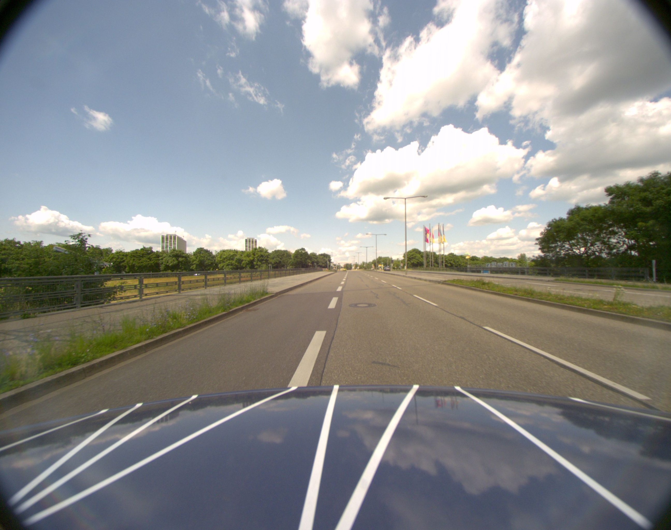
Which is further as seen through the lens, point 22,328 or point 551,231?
point 551,231

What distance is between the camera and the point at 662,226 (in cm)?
1689

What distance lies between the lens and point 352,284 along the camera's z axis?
770 inches

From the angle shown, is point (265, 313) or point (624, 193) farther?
point (624, 193)

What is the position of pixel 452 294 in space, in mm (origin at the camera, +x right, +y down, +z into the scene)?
(5749, 1352, 11742)

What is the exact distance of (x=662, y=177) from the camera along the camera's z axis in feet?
59.6

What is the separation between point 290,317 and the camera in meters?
7.75

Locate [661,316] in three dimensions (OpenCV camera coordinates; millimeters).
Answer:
(7450, 1118, 5401)

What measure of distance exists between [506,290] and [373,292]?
640cm

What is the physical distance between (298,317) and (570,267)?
31.1 metres

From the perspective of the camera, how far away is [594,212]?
21.7 meters

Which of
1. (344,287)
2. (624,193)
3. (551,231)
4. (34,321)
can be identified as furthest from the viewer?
(551,231)

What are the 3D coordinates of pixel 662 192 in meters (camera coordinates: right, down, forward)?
(22.57, -5.21, 16.34)

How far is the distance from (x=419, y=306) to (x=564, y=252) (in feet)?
94.4

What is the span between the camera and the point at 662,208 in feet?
52.6

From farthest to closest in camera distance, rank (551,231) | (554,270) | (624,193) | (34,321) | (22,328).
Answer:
1. (554,270)
2. (551,231)
3. (624,193)
4. (34,321)
5. (22,328)

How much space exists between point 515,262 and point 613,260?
2123 inches

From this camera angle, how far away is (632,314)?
584 centimetres

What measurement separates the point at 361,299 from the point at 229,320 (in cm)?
564

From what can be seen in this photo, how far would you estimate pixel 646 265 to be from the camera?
763 inches

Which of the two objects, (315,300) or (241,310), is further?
(315,300)

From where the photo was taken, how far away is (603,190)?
806 inches

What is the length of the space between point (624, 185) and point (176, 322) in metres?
32.7
